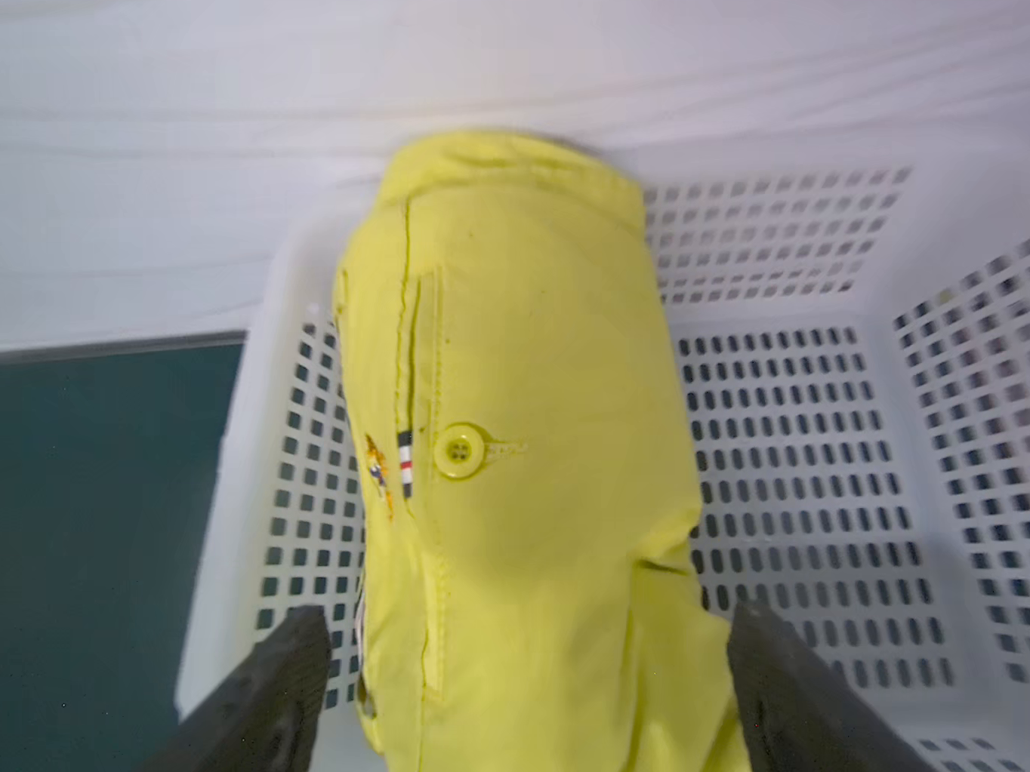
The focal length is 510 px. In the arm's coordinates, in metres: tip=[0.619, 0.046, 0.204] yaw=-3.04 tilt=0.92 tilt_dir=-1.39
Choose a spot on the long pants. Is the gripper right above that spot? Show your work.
Long pants: pixel (525, 451)
Spot straight below the gripper: (537, 633)
Offset right in the picture: about -0.002 m
Offset up in the picture: about 0.046 m
Picture right, in the arm's axes = (cos(yaw), sin(yaw)) = (cos(-3.04), sin(-3.04)) = (-0.995, -0.101)
Picture up, in the arm's axes = (-sin(yaw), cos(yaw)) = (0.101, -0.995)
Move = offset right * picture right + offset up * picture up = -0.002 * (-0.995, -0.101) + 0.046 * (0.101, -0.995) = (0.007, -0.046) m
New position = tip + move = (0.619, 0.046) + (0.007, -0.046) = (0.626, 0.000) m
Distance to move = sqrt(0.007^2 + (-0.046)^2) = 0.047 m
Lined up (within 0.02 m)? 0.047 >= 0.02, so no
